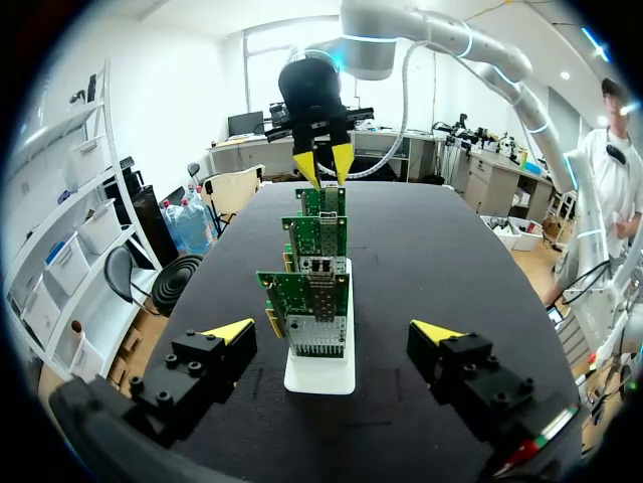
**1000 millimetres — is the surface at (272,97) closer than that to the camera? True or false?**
false

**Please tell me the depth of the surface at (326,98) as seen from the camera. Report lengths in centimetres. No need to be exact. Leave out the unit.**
21

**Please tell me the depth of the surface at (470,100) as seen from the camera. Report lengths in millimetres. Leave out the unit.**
1927

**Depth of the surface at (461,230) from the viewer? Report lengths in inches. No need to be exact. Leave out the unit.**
18

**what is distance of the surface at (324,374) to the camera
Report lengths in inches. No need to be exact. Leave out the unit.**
8

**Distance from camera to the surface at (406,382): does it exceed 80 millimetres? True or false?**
true

